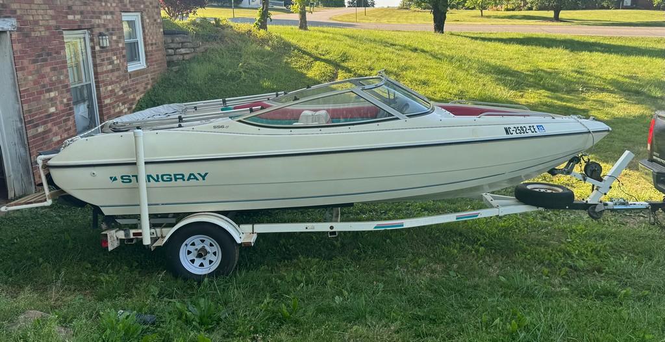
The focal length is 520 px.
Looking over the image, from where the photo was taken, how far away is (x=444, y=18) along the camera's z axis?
64.4 feet

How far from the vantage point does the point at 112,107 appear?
909 cm

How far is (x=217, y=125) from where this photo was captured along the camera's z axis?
479cm

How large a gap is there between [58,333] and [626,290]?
4.39 m

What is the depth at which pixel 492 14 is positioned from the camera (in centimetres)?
3834

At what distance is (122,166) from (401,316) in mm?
2738

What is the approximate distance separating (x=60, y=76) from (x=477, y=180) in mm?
5935

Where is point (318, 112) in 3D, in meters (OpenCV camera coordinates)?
(-0.13, -0.57, 5.04)

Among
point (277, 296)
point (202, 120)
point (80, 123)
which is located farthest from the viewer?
point (80, 123)

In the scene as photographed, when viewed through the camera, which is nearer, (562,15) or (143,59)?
(143,59)

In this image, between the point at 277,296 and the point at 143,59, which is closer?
the point at 277,296

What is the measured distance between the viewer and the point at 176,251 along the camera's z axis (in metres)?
4.77

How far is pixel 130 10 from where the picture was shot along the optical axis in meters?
9.77

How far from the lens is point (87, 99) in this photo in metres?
8.48

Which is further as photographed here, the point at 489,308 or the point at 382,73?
the point at 382,73

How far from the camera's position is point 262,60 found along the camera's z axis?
13000mm

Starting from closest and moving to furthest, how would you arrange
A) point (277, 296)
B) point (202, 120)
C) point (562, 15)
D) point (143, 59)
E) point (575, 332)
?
point (575, 332)
point (277, 296)
point (202, 120)
point (143, 59)
point (562, 15)

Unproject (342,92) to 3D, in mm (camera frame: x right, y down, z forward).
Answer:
(99, -777, 5141)

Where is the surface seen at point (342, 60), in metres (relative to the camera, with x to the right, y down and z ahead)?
(0.26, -2.87, 13.62)

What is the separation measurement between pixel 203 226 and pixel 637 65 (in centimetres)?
1506

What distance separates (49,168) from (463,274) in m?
3.92

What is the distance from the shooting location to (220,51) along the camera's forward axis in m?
13.1

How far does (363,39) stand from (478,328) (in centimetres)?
1354
